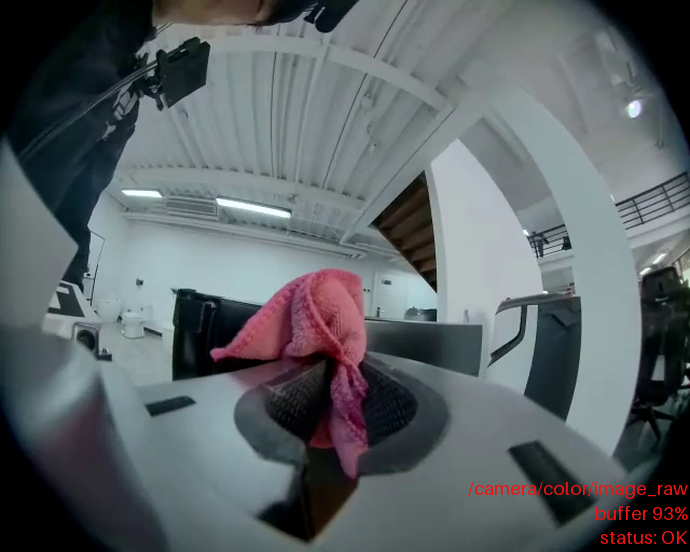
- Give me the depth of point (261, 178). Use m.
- 1.99 metres
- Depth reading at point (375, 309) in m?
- 3.90 metres
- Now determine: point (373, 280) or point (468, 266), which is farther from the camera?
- Point (373, 280)
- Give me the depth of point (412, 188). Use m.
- 1.85 metres
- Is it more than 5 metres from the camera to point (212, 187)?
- Nope
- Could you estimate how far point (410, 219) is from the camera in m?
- 2.26 metres
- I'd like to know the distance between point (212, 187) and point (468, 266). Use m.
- 3.62 metres
